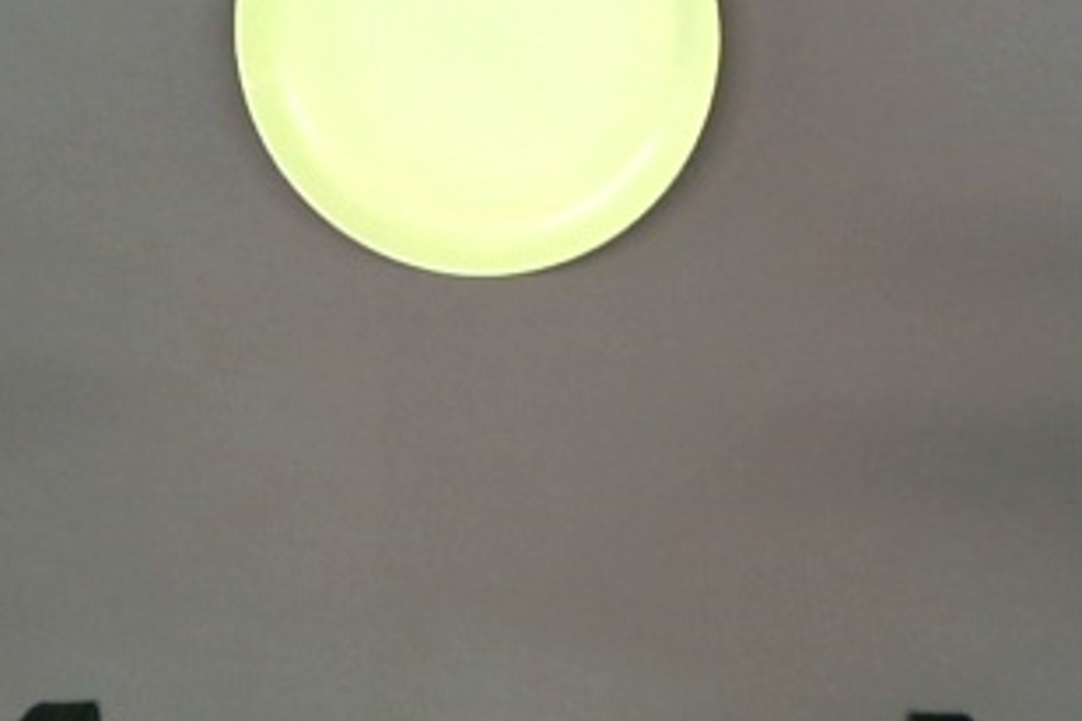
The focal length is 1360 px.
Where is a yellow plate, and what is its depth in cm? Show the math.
Position in the image: (484, 36)
Opposite edges: (236, 33), (719, 33)
Apparent size = 719 - 236 = 483 px
Physical size ≈ 18.5 cm
Depth = focal length · physical size / apparent size = 1360 · 18.5 / 483 = 52.1 cm
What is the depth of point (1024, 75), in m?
0.528
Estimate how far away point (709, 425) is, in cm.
55.7
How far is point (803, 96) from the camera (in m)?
0.531
